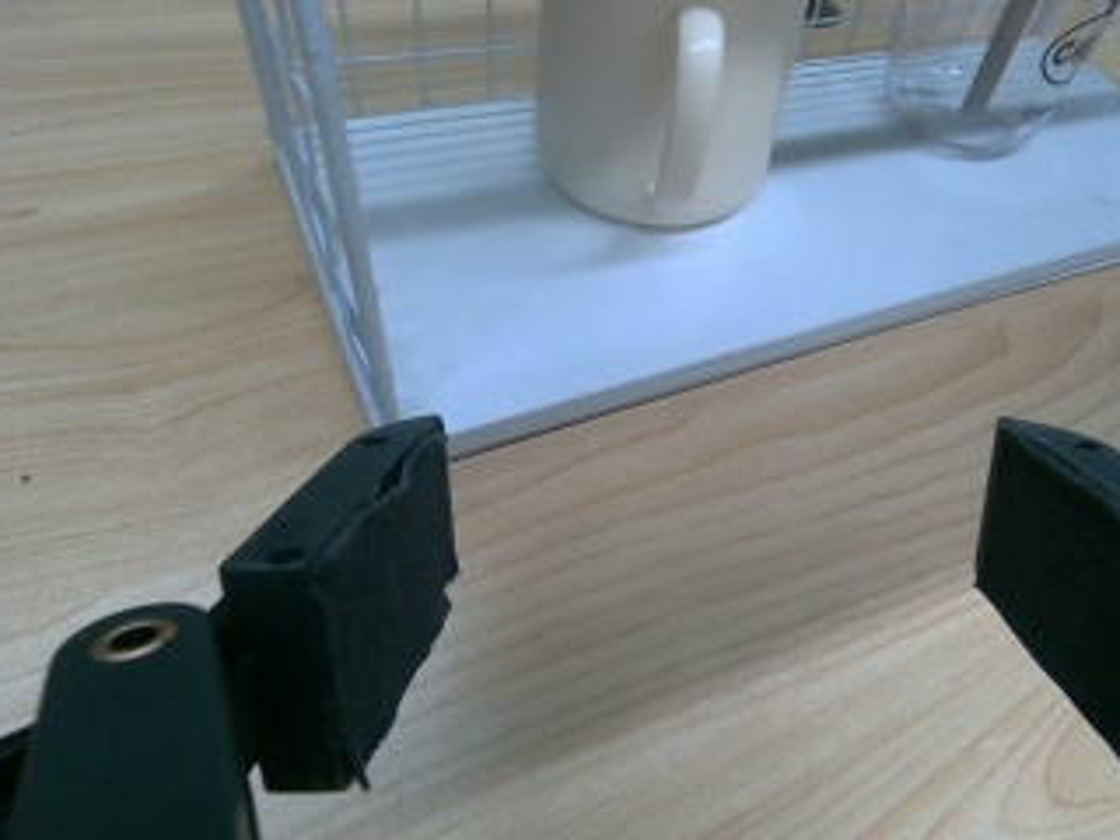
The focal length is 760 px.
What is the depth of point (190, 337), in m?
0.225
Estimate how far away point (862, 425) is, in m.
0.241
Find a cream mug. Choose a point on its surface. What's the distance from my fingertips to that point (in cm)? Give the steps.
Where the fingertips would meet: pixel (705, 470), depth ≈ 11.4 cm
Cream mug: pixel (684, 47), depth ≈ 18.8 cm
Ahead = object depth - fingertip depth = 18.8 - 11.4 = 7.4 cm
Right of the fingertips ≈ 0.1 cm
Down from the fingertips ≈ -10.0 cm
Straight-line distance = sqrt(ahead^2 + right^2 + down^2) = sqrt(7.4^2 + 0.1^2 + (-10.0)^2) = 12.4 cm
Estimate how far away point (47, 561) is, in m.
0.178
